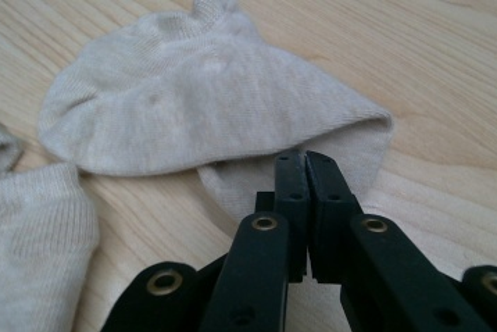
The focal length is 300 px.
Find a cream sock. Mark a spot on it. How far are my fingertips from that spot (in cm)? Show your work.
Where the fingertips would meet: at (300, 189), depth ≈ 11.2 cm
Cream sock: at (178, 96), depth ≈ 10.8 cm
Ahead = object depth − fingertip depth = 10.8 − 11.2 = -0.4 cm
Right of the fingertips ≈ -4.4 cm
Down from the fingertips ≈ -3.4 cm
Straight-line distance = √(ahead² + right² + down²) = √((-0.4)² + (-4.4)² + (-3.4)²) = 5.6 cm
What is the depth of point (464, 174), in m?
0.13
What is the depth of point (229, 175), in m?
0.10
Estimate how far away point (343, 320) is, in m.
0.10
